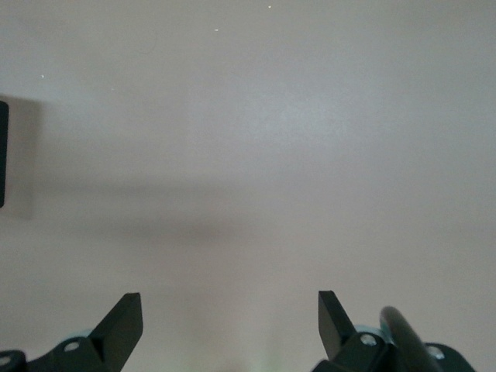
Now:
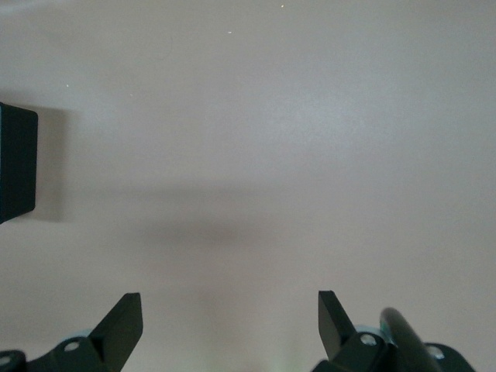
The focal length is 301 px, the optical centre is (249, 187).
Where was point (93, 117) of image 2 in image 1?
[70, 110]
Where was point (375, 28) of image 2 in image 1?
[359, 33]
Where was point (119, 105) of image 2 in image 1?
[99, 98]
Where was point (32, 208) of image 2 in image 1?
[2, 205]
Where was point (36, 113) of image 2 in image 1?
[6, 104]
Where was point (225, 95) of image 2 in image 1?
[211, 93]
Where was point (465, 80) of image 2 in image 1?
[440, 88]
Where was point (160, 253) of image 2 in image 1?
[139, 252]
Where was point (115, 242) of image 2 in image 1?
[93, 241]
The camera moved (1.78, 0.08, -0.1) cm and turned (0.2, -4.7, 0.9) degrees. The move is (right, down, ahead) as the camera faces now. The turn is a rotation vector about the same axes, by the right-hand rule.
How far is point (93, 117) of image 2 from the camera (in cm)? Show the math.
Match in image 1: (70, 110)
Lens distortion: small
Corrected for the turn = (70, 110) rotated by (-0.2, 4.7, -0.9) degrees = (101, 117)
Disparity in x = 101 - 93 = 8 px, too small to triangulate
Depth by eye: about 64.0 cm
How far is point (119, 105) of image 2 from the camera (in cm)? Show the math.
Match in image 1: (99, 98)
Lens distortion: small
Corrected for the turn = (99, 98) rotated by (-0.2, 4.7, -0.9) degrees = (128, 104)
Disparity in x = 128 - 119 = 9 px, too small to triangulate
Depth by eye: about 63.3 cm
